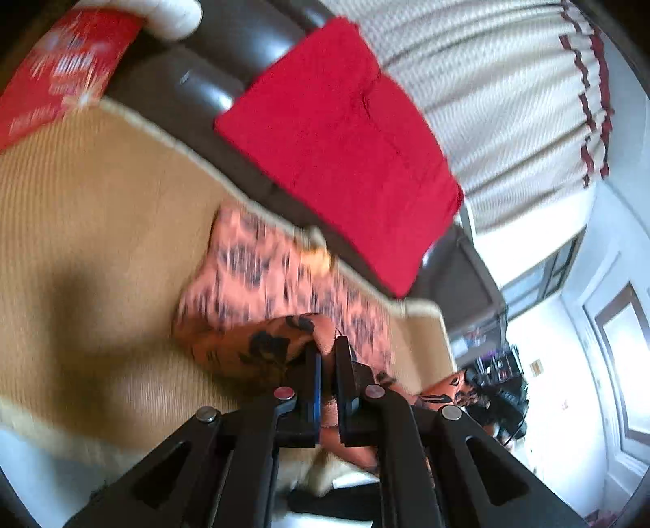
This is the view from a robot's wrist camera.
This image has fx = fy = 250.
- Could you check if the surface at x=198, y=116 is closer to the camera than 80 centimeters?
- yes
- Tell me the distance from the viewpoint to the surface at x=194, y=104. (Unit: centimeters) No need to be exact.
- About 38 centimeters from the camera.
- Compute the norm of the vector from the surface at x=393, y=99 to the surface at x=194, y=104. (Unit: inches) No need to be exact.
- About 20 inches, straight-line.
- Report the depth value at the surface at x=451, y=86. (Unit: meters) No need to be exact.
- The depth is 0.69 meters.
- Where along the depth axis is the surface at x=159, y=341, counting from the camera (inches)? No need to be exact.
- Approximately 9 inches.
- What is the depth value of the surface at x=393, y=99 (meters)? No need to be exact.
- Somewhere near 0.55 meters.
